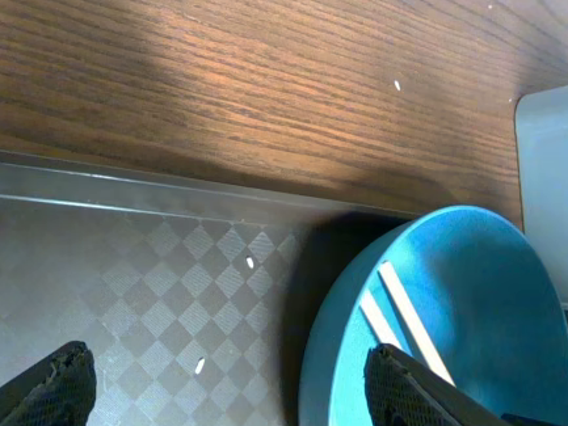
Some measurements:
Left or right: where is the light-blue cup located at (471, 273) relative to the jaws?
I'd say right.
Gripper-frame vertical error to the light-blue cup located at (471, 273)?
Move the gripper 8 centimeters down.
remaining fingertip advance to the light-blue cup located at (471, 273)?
About 16 centimeters.
